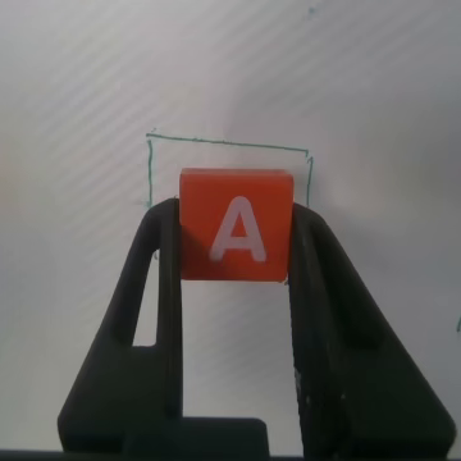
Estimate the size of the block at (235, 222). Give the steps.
Physical size ~ 3.0 cm
Endpoints: (234, 280), (236, 170)
Size in the image = sqrt((236 - 234)**2 + (280 - 170)**2) = 110 px
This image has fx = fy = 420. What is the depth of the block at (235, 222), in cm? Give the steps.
Depth = focal length * physical size / size in the image = 420 * 3.0 / 110 = 11.5 cm
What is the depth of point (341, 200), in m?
0.145
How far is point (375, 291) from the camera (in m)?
0.155
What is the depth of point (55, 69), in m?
0.143
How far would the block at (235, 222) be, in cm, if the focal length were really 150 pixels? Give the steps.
Depth = focal length * physical size / size in the image = 150 * 3.0 / 110 = 4.1 cm
